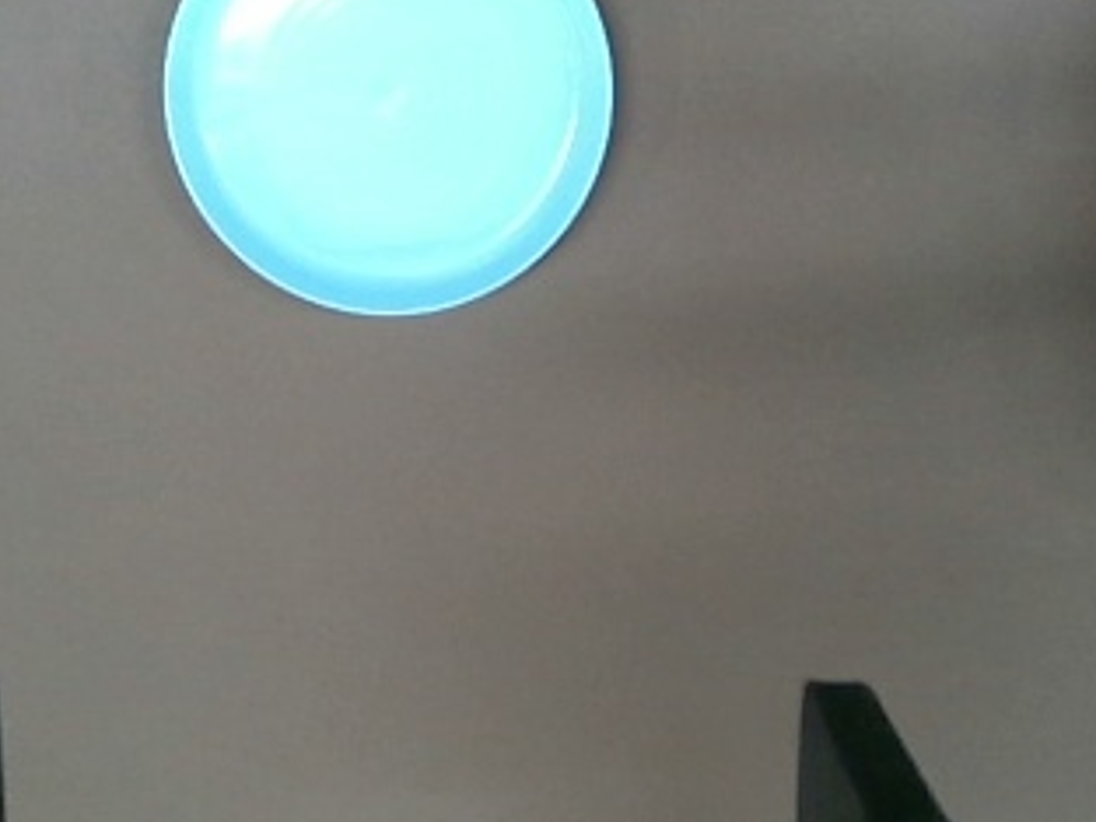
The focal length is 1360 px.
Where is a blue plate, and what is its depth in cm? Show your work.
Location: (390, 64)
Edges: (166, 89), (611, 89)
Size in the image = 611 - 166 = 445 px
Physical size ~ 18.7 cm
Depth = focal length * physical size / size in the image = 1360 * 18.7 / 445 = 57.2 cm
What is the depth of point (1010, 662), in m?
0.620
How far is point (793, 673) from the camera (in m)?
0.620
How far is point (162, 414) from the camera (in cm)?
60.3
